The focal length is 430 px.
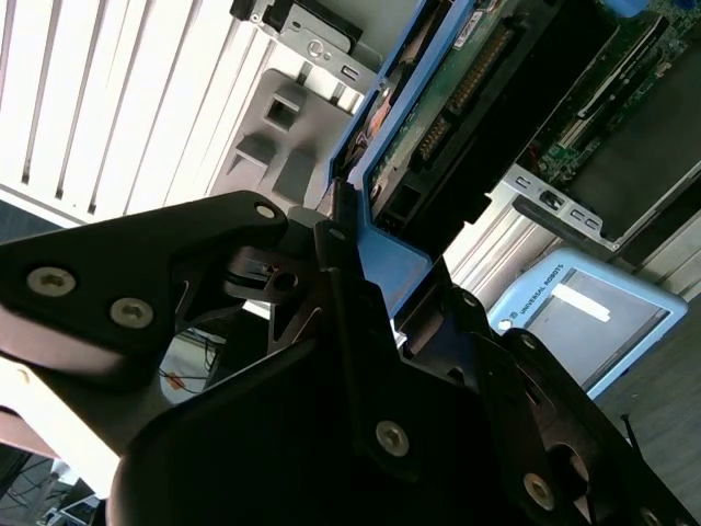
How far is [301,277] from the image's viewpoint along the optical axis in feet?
0.362

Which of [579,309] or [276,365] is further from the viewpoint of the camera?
[579,309]

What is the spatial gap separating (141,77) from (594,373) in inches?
26.84

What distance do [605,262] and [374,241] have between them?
518mm

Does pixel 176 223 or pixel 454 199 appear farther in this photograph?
pixel 454 199

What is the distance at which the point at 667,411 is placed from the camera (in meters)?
1.903

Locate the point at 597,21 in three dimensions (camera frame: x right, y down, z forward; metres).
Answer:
(0.062, -0.060, 0.107)

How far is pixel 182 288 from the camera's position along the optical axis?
92 mm

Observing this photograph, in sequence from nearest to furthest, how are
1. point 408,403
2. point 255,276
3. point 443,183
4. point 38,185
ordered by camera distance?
point 408,403 → point 255,276 → point 443,183 → point 38,185

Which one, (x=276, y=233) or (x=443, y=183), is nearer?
(x=276, y=233)

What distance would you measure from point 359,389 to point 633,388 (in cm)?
220.9

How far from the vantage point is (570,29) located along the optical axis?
4.27 inches

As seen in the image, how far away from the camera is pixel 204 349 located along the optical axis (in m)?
1.530

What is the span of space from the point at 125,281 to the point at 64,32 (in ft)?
1.623

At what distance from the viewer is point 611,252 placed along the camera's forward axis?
354 millimetres

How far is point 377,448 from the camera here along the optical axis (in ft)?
0.207

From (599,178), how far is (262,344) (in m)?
1.202

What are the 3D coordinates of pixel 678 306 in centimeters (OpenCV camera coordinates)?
(41.7, 5.8, 54.3)

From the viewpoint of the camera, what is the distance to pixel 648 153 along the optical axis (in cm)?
37.3

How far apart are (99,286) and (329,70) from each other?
0.253 metres

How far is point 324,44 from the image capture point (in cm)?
27.7

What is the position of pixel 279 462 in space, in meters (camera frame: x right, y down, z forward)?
(-0.010, 0.029, 0.061)

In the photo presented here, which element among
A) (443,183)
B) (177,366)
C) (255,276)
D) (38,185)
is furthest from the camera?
(177,366)
